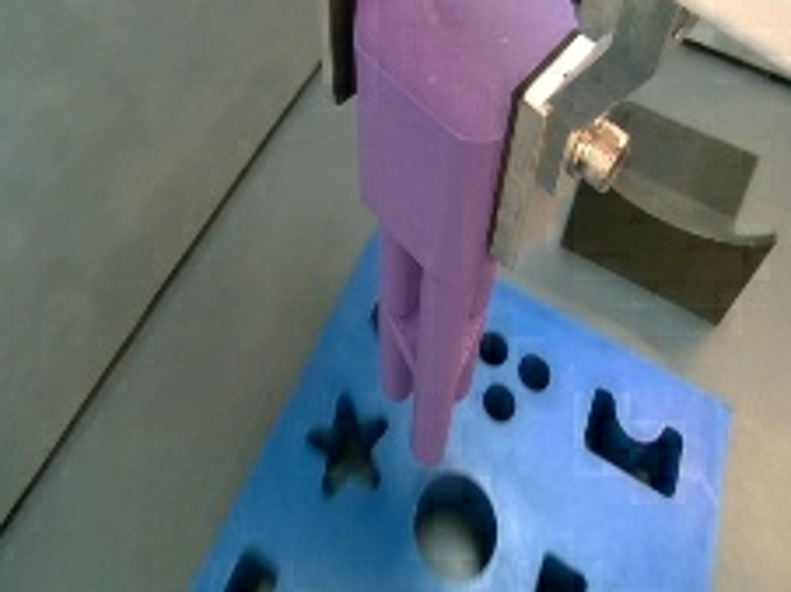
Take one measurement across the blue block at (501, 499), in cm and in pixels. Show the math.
Real span ≈ 24.0 cm
Edges: (256, 469), (714, 526)
Span in pixels = √((714 − 256)² + (526 − 469)²) = 462 px
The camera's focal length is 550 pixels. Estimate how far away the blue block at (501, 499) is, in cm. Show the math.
Depth = focal length × real span ÷ span in pixels = 550 × 24.0 ÷ 462 = 28.6 cm
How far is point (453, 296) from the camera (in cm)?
17.0
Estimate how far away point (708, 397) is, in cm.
31.3
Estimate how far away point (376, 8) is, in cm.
14.0
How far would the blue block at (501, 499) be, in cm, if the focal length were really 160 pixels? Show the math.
Depth = focal length × real span ÷ span in pixels = 160 × 24.0 ÷ 462 = 8.3 cm
